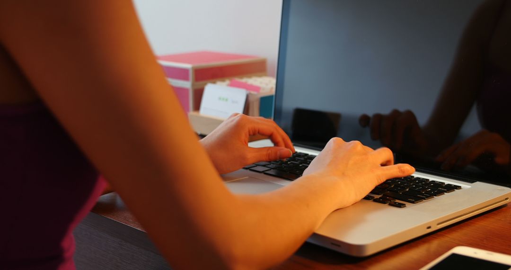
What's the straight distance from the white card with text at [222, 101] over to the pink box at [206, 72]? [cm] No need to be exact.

About 10 centimetres.

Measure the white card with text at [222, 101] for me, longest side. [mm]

close to 77 millimetres

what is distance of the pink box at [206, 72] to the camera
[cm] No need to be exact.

I'd estimate 145 centimetres.

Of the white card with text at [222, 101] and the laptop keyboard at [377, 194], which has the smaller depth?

Looks like the laptop keyboard.

